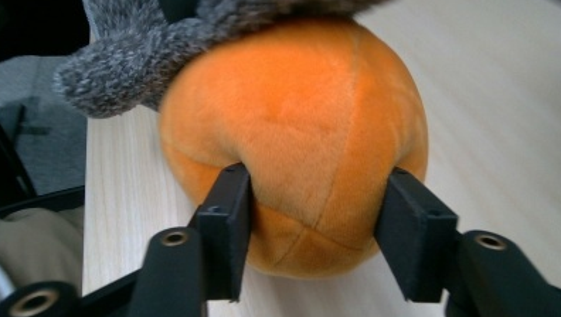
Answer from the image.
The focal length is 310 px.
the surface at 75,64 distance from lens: 0.124m.
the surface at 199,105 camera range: 0.110m.
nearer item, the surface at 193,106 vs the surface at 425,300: The surface at 425,300.
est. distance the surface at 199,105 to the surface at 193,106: 0.003m.
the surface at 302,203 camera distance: 0.083m.
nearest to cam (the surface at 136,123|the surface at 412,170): The surface at 412,170.
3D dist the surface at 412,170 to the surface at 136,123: 0.228m.
